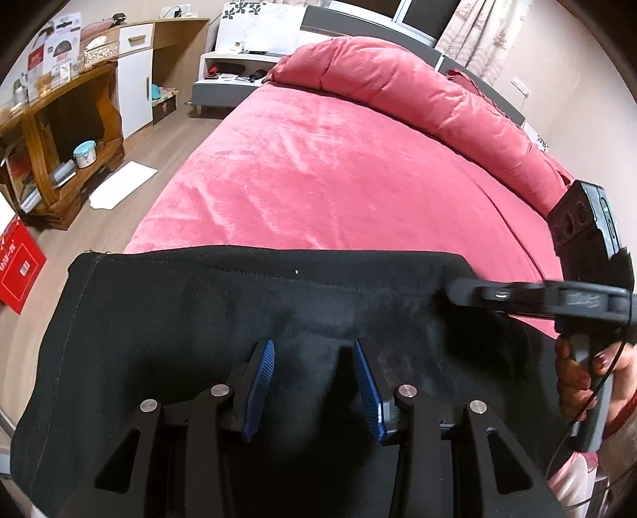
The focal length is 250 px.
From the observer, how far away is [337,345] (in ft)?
0.426

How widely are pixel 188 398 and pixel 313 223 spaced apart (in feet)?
0.557

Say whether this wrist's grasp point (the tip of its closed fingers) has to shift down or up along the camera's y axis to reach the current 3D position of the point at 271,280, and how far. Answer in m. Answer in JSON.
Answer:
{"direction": "up", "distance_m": 0.034}

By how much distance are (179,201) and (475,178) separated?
569mm

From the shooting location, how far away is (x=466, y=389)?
0.133m

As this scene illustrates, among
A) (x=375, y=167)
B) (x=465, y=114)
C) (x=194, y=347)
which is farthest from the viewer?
(x=465, y=114)

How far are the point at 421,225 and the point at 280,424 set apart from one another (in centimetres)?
24.5

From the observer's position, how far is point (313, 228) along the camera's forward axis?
0.212m

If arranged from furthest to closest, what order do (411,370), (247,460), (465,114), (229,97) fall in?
(229,97) → (465,114) → (411,370) → (247,460)

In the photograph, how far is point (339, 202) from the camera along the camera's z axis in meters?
0.240

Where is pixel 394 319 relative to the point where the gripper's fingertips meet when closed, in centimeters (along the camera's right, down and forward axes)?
(5.1, -0.9, 1.7)

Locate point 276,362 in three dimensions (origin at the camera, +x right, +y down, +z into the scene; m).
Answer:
(-0.018, 0.042, 0.117)

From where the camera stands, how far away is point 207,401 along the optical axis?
66 millimetres

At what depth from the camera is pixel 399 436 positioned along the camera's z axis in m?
0.062

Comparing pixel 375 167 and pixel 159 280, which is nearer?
pixel 159 280

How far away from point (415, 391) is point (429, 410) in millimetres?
11

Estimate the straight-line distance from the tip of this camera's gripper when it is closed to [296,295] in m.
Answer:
0.028

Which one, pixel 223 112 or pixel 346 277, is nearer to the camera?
pixel 346 277

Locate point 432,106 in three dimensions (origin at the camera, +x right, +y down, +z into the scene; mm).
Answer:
(289, -417, 435)

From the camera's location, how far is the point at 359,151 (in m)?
0.321

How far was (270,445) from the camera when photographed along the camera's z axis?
0.095 metres

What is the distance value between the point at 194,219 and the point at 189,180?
0.070m

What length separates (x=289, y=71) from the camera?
0.432 meters

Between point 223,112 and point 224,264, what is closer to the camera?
point 224,264

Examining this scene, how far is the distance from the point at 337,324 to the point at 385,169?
0.261m

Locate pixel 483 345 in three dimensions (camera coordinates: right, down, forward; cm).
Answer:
(12.8, 5.0, 14.7)

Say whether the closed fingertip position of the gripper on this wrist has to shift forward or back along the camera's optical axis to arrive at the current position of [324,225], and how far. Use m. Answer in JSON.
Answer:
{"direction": "forward", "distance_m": 0.086}
